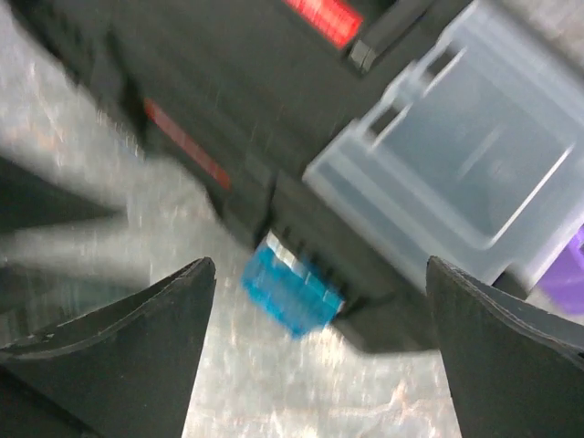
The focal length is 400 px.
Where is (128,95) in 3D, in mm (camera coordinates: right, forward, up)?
(-101, 254, 77)

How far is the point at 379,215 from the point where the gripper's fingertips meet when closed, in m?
0.053

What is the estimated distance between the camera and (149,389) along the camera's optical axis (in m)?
0.097

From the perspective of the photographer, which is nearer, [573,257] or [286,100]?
[286,100]

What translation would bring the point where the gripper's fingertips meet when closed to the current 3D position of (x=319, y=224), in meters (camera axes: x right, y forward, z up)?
(0.004, 0.052, 0.015)

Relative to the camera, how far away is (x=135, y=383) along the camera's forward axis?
9.0cm

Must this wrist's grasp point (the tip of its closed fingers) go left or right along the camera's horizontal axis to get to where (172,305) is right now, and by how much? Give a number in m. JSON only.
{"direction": "left", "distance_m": 0.043}

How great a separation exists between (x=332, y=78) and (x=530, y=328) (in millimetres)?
159

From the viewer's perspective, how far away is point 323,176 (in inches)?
7.48

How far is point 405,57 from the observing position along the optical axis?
20.3 centimetres

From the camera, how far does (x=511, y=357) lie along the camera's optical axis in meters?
0.079

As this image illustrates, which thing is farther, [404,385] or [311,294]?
[404,385]

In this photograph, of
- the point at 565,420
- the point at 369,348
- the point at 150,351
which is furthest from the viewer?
the point at 369,348

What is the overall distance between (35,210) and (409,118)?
0.616 ft

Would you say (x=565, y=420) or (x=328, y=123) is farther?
(x=328, y=123)

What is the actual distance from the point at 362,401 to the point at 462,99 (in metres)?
0.290

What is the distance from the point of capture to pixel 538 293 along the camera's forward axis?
0.386m

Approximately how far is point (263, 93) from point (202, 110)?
3.3 centimetres

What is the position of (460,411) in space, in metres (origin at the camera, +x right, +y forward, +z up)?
(0.049, 0.111, -0.056)

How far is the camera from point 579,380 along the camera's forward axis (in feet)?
0.187

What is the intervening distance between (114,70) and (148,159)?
17.2 cm

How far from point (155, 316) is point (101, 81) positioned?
0.686 feet

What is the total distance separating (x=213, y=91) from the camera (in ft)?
0.654

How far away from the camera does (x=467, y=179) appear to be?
192 millimetres

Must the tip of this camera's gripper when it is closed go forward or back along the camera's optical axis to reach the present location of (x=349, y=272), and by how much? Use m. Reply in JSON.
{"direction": "forward", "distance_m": 0.062}

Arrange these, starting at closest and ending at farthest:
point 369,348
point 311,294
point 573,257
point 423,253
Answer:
point 423,253 < point 311,294 < point 369,348 < point 573,257

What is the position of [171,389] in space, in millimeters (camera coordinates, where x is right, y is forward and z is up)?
(-33, 110, -47)
